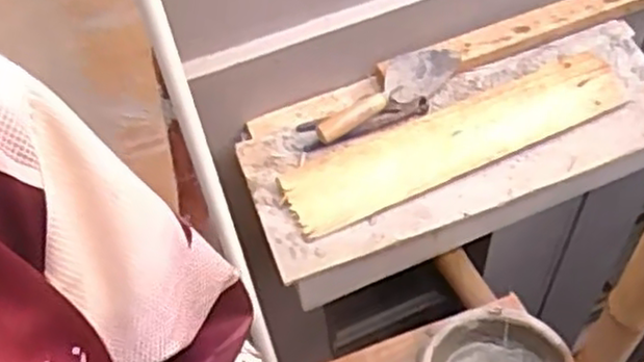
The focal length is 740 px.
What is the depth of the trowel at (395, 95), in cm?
122.9
